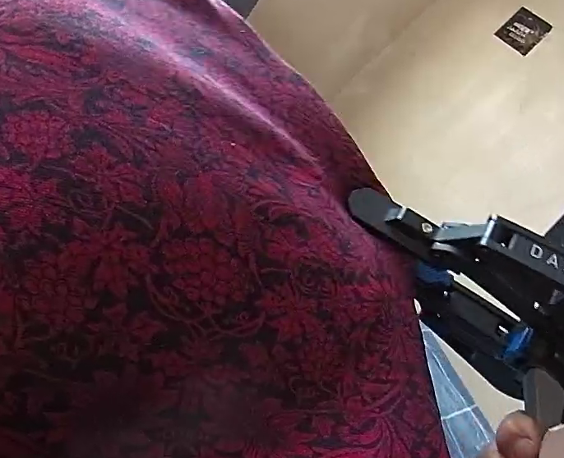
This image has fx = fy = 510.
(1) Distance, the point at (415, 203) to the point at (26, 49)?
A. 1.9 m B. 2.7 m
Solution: A
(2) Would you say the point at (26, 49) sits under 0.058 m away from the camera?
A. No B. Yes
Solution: A
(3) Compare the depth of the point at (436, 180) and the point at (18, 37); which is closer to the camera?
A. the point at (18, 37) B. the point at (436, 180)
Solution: A
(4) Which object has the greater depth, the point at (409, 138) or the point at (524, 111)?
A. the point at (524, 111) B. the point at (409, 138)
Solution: B
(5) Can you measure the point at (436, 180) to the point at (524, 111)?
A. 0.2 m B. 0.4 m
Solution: B
